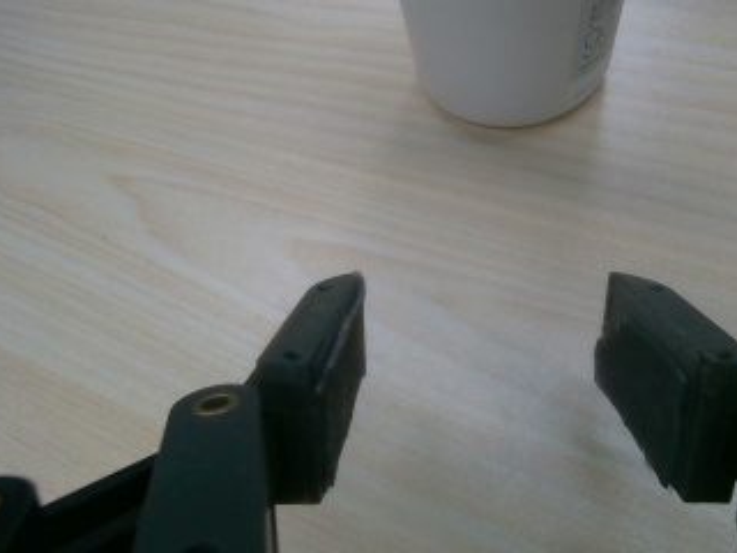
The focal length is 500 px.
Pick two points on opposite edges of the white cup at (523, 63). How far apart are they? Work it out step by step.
Real size ≈ 6.4 cm
Endpoints: (415, 63), (606, 63)
Apparent size = 606 - 415 = 191 px
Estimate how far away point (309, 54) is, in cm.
21.1
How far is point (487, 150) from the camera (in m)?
0.175
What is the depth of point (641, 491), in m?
0.121
